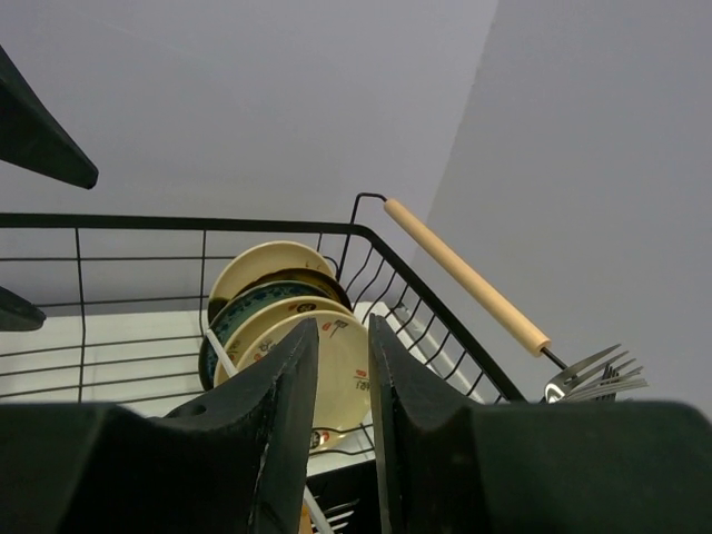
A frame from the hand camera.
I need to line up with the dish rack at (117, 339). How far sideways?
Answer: Something like 10.3 in left.
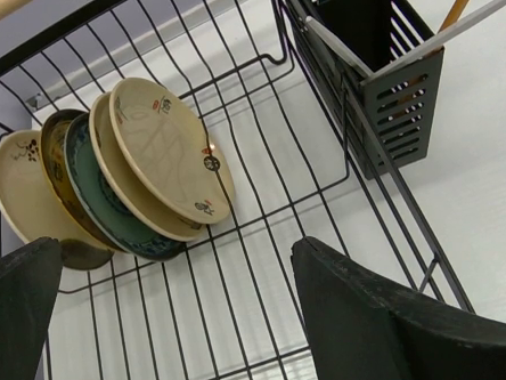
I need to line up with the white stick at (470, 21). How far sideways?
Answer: Something like 5.5 in right.
